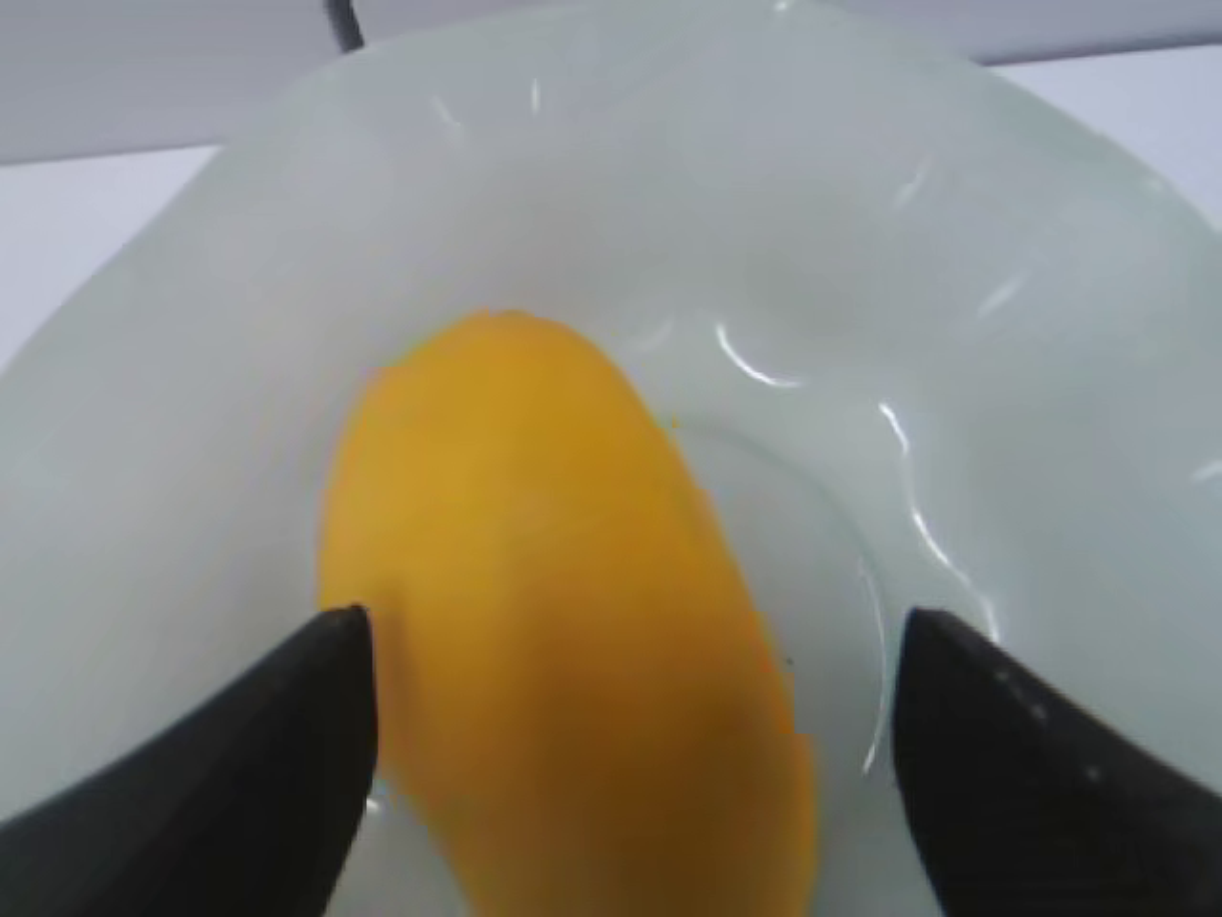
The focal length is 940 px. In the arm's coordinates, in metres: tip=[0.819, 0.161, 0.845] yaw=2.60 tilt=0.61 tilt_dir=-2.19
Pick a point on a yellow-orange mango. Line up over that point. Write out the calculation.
Yellow-orange mango: at (554, 631)
Going straight down, the gripper lands at: (629, 702)
Gap right in the image ~ -0.010 m
Gap up in the image ~ 0.009 m
Image right, in the arm's axes = (cos(yaw), sin(yaw)) = (cos(2.60), sin(2.60)) = (-0.857, 0.516)
Image up, in the arm's axes = (-sin(yaw), cos(yaw)) = (-0.516, -0.857)
Move = gap right * image right + gap up * image up = -0.010 * (-0.857, 0.516) + 0.009 * (-0.516, -0.857) = (0.004, -0.013) m
Target = tip + move = (0.819, 0.161) + (0.004, -0.013) = (0.823, 0.148) m
Length of the move = sqrt(0.004**2 + (-0.013)**2) = 0.014 m
Lined up to begin with (within 0.02 m)? 0.014 < 0.02, so yes
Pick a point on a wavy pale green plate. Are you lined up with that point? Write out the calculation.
Wavy pale green plate: at (955, 287)
Going straight down, the gripper lands at: (629, 702)
Gap right in the image ~ 0.059 m
Gap up in the image ~ 0.069 m
Image right, in the arm's axes = (cos(yaw), sin(yaw)) = (cos(2.60), sin(2.60)) = (-0.857, 0.516)
Image up, in the arm's axes = (-sin(yaw), cos(yaw)) = (-0.516, -0.857)
Move = gap right * image right + gap up * image up = 0.059 * (-0.857, 0.516) + 0.069 * (-0.516, -0.857) = (-0.086, -0.029) m
Target = tip + move = (0.819, 0.161) + (-0.086, -0.029) = (0.733, 0.132) m
Length of the move = sqrt((-0.086)**2 + (-0.029)**2) = 0.091 m
Lined up (within 0.02 m)? 0.091 >= 0.02, so no
